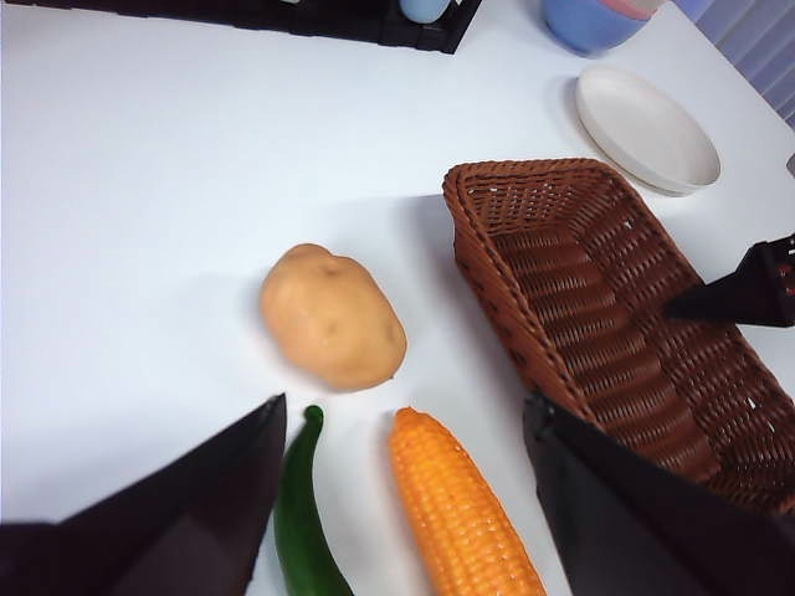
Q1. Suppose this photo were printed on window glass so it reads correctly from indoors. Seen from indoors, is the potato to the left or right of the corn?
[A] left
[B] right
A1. A

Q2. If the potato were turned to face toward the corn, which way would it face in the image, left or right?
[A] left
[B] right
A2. B

